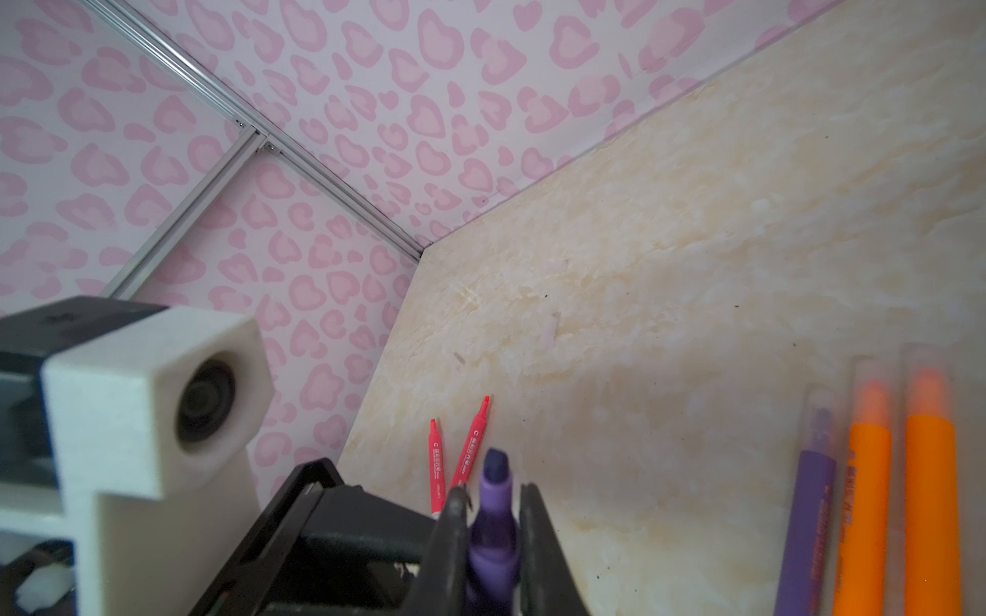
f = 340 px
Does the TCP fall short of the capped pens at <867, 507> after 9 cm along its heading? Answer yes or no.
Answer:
No
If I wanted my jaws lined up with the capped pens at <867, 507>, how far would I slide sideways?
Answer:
18.7 cm right
